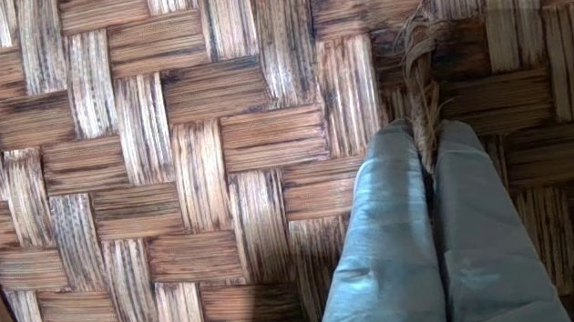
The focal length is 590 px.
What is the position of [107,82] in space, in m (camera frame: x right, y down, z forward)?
(-0.048, -0.021, 0.166)

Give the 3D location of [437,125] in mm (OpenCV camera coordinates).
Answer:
(36, -8, 136)

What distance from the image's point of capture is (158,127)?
16.5cm

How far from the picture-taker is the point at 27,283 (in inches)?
7.30

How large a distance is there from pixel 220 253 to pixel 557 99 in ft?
0.32

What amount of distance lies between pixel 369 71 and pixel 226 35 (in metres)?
0.04

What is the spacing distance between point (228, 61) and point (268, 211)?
0.04 meters

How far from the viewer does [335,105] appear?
14.9 cm

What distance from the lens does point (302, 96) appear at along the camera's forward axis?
0.497 ft

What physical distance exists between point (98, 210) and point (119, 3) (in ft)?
0.19

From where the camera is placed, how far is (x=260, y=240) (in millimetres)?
163

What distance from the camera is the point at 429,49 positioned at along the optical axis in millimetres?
138

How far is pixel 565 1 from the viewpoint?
13.1 centimetres

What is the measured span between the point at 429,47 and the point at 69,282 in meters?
0.12

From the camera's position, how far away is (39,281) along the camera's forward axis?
0.18 m

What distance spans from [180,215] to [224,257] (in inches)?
0.66

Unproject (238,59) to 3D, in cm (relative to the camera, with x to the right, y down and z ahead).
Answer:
(-1.2, -2.6, 15.4)

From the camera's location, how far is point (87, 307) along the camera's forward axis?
0.18 meters
